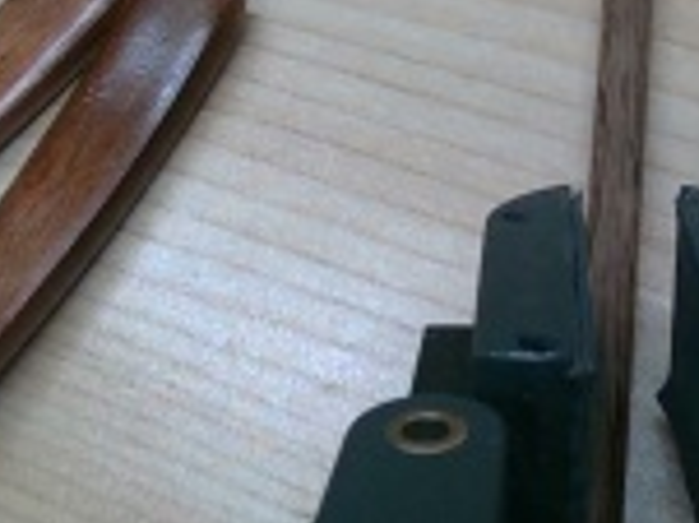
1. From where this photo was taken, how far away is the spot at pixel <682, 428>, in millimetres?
Its depth is about 86 millimetres.
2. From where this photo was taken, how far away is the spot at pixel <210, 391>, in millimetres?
Its depth is about 125 millimetres.
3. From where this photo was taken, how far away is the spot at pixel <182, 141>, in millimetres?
Its depth is about 142 millimetres.
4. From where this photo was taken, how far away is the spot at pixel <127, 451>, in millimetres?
Its depth is about 123 millimetres.
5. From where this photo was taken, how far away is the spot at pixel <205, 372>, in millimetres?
Its depth is about 126 millimetres.
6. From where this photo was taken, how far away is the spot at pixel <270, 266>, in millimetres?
Its depth is about 130 millimetres.
